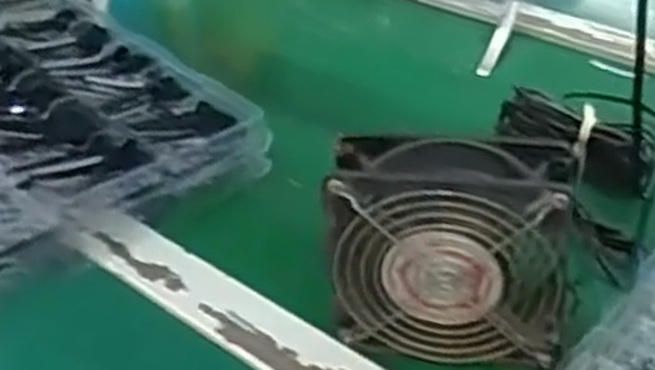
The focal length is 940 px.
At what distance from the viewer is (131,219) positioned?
1.967ft

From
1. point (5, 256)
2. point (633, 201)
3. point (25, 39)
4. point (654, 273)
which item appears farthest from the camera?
point (25, 39)

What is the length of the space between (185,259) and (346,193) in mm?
162

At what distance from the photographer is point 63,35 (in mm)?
780

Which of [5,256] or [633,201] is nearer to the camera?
[5,256]

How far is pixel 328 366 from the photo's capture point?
1.632ft

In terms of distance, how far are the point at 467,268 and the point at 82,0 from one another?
51.0 cm

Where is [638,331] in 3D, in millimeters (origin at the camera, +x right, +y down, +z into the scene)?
(149, 70, 452)

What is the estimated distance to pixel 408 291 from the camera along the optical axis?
1.599ft

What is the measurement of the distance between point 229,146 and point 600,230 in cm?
24.5

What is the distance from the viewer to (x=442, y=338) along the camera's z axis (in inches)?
19.51

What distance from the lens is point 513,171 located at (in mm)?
468

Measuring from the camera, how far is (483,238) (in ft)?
1.517

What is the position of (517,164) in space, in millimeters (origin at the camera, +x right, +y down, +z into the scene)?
(95, -10, 466)

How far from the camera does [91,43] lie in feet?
2.505

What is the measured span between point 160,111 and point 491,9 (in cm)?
37.8

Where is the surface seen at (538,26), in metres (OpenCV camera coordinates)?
(0.191, -0.144, 0.842)

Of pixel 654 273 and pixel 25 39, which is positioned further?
pixel 25 39

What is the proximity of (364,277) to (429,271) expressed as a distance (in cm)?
3.4

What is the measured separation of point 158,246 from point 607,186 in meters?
0.302

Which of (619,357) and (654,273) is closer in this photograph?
(619,357)

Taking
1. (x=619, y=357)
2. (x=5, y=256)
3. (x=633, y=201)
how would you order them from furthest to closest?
1. (x=633, y=201)
2. (x=5, y=256)
3. (x=619, y=357)

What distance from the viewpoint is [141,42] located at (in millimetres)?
764
